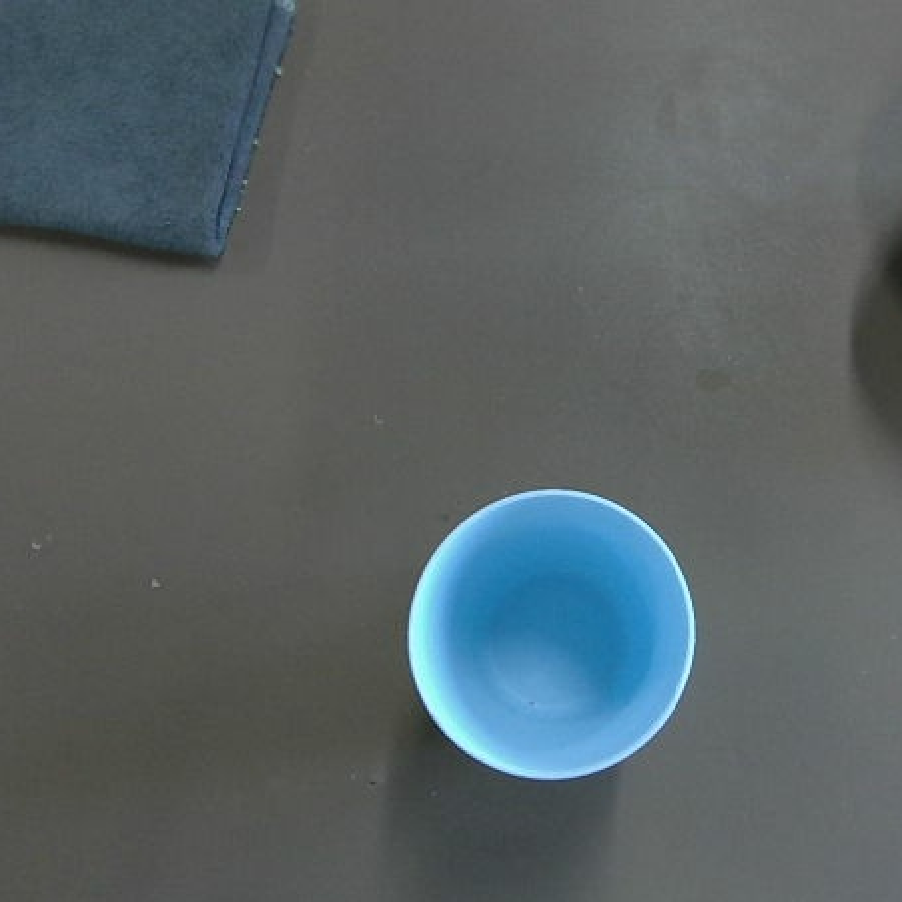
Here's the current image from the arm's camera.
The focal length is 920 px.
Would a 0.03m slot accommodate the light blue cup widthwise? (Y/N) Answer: N
